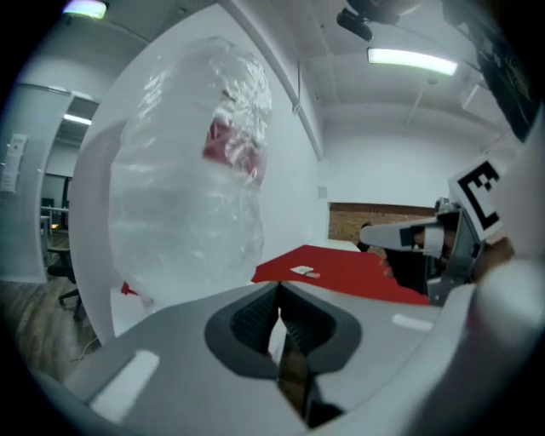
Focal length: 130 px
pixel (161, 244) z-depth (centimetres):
9.9
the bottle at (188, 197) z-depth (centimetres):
10.9
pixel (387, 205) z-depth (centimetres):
169.0
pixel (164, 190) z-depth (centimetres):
9.7
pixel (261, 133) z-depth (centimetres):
17.7
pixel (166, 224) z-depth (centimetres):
10.0
